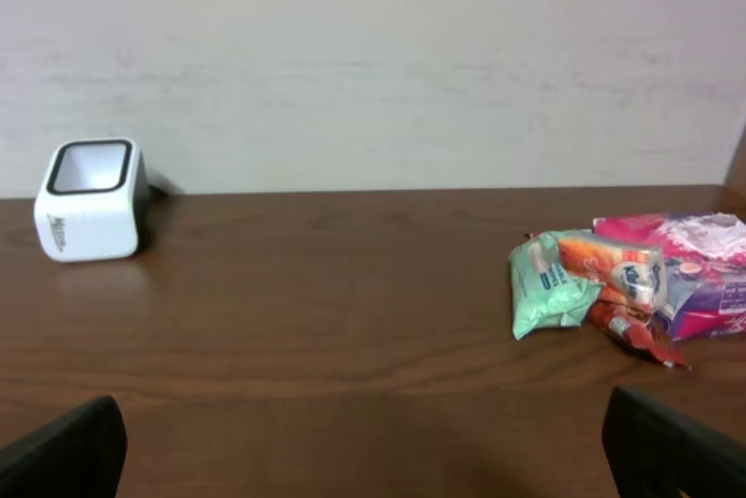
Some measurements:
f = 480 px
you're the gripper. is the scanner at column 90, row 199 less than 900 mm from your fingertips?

Yes.

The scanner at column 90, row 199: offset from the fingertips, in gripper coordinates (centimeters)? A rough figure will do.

Left: 24 cm; down: 6 cm; forward: 34 cm.

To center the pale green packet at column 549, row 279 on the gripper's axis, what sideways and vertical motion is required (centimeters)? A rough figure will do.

Right: 15 cm; down: 10 cm.

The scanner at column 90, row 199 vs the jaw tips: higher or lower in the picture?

Higher.

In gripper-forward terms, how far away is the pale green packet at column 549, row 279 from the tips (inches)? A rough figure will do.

11 in.

